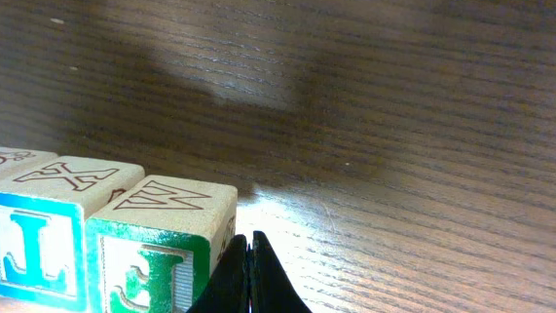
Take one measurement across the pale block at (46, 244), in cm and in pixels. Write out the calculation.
True span ≈ 4.6 cm
Edges: (35, 301), (65, 156)
Apparent span = sqrt((65 - 35)^2 + (301 - 156)^2) = 148 px
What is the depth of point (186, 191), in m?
0.102
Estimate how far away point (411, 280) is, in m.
0.112
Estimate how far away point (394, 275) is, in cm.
11.3
